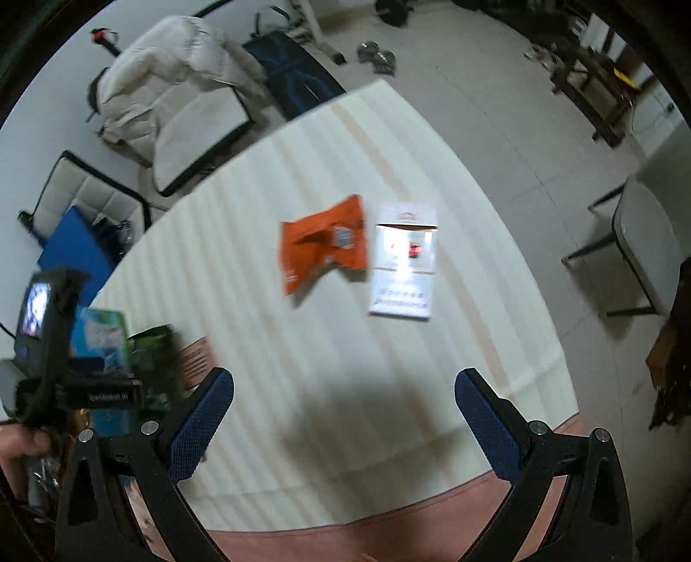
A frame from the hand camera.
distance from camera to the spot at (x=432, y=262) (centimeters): 23.7
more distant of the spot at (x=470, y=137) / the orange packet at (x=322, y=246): spot at (x=470, y=137)
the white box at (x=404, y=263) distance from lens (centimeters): 24.1
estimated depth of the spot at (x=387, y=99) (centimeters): 26.4
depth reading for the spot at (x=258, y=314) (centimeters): 26.6
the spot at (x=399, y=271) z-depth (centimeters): 24.1
